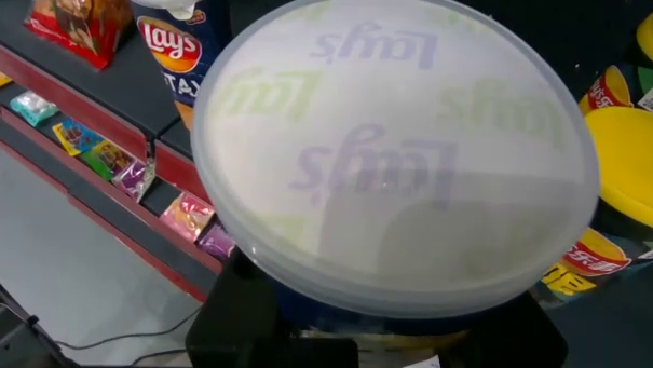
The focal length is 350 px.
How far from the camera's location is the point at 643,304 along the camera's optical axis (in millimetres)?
333

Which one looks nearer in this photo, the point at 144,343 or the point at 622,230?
the point at 622,230

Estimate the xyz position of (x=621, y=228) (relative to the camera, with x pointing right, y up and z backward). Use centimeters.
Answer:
(12.7, -1.9, -15.2)

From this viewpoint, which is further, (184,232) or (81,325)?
(81,325)

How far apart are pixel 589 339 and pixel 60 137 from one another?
1165mm

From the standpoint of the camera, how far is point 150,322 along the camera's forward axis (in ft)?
3.987

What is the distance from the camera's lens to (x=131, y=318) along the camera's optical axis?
122.4 cm

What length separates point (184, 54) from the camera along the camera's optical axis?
0.253 meters

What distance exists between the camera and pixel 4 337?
0.403 meters

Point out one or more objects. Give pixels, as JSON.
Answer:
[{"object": "white lid", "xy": [397, 159]}]

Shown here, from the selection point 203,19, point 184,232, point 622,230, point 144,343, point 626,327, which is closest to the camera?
point 622,230

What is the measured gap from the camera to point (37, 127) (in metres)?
0.957

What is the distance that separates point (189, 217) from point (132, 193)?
164 mm

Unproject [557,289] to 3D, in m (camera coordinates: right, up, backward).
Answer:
(0.135, -0.062, -0.206)

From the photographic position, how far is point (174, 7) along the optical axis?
0.216m

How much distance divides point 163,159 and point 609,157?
1.376 ft

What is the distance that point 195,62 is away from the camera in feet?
0.840

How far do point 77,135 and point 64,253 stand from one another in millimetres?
664
